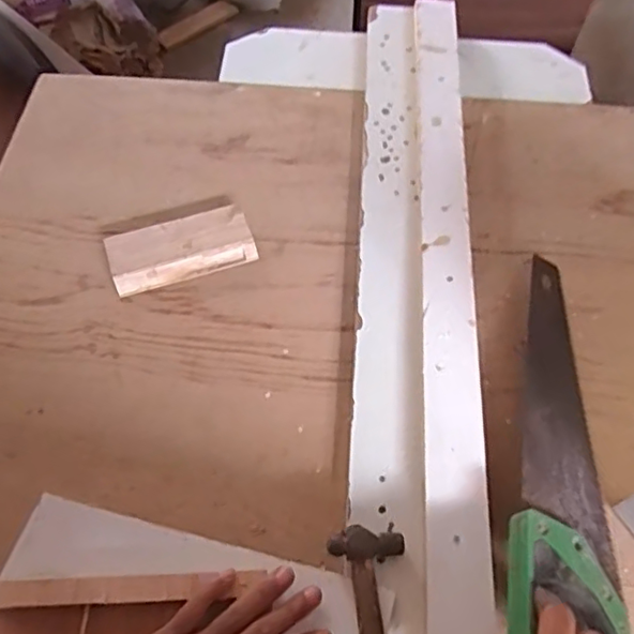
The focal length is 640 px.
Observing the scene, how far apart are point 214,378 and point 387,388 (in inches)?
6.78

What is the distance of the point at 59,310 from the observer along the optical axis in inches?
26.60

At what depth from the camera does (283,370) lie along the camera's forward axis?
645mm

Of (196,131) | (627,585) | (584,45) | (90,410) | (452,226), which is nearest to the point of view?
(627,585)

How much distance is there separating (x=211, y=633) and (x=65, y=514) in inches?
6.92

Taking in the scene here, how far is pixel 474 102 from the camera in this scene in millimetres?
838

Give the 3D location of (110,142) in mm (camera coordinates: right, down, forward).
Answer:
(-254, -214, 784)

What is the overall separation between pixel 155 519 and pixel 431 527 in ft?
0.793

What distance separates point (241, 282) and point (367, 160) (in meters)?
0.219

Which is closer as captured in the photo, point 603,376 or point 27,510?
point 27,510

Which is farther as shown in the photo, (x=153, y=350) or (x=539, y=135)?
(x=539, y=135)

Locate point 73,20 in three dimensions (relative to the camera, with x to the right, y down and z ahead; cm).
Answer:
(-62.8, -76.3, 164.0)

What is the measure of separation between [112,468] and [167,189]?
331 millimetres

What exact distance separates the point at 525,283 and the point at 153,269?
405mm

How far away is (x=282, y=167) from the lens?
77.6 centimetres

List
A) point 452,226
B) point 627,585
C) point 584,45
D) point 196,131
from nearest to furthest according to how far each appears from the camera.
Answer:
point 627,585, point 452,226, point 196,131, point 584,45

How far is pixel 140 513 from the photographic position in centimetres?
56.9

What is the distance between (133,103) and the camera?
2.689 feet

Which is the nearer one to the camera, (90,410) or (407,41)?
(90,410)

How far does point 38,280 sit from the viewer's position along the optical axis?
685mm

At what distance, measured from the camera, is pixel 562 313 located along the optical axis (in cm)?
68.5

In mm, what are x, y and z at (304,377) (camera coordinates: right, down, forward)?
(-12, 61, 641)

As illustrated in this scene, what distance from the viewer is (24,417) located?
609 millimetres
